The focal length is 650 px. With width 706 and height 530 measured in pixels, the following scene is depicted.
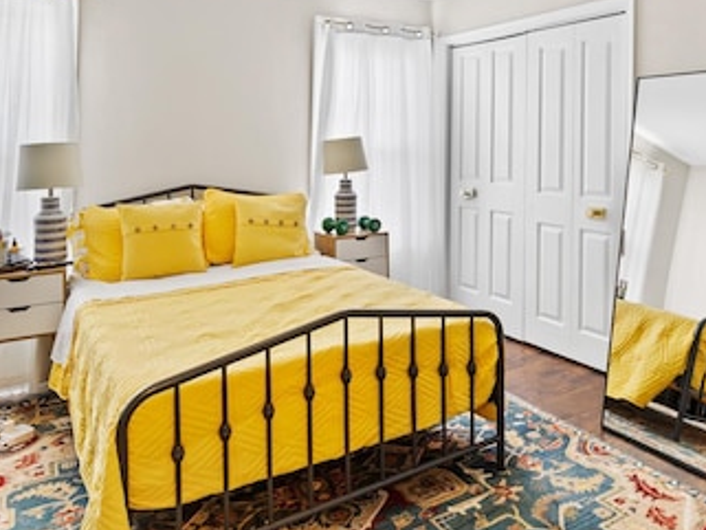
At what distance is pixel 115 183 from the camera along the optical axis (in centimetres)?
405

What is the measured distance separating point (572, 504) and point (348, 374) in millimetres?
1052

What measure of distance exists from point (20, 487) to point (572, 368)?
3.11 metres

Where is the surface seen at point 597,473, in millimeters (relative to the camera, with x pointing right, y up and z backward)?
(1070, -905, -2820)

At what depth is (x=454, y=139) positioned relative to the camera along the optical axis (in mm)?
5132

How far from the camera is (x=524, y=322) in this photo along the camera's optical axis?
4.61m

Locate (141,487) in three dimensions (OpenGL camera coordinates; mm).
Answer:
(-649, -683, -2077)

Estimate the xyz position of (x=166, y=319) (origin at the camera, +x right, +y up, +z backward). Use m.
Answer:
(-0.81, -0.23, -2.89)

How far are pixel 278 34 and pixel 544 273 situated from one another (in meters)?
2.50

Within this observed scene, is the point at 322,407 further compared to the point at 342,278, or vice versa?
the point at 342,278

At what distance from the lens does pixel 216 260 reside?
4.01m

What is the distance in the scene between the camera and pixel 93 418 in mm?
2392

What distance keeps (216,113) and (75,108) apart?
0.88m

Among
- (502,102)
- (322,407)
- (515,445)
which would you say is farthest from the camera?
(502,102)

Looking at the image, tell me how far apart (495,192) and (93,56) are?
9.38 feet

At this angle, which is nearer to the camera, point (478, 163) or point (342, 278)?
point (342, 278)

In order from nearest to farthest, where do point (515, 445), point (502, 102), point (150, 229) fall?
point (515, 445), point (150, 229), point (502, 102)

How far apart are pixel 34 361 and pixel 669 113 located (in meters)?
3.79

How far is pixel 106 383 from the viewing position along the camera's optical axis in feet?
7.58

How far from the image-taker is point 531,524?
245 centimetres

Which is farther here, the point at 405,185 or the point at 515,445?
the point at 405,185

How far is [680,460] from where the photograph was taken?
2.90 meters

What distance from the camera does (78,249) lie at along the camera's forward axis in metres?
3.83
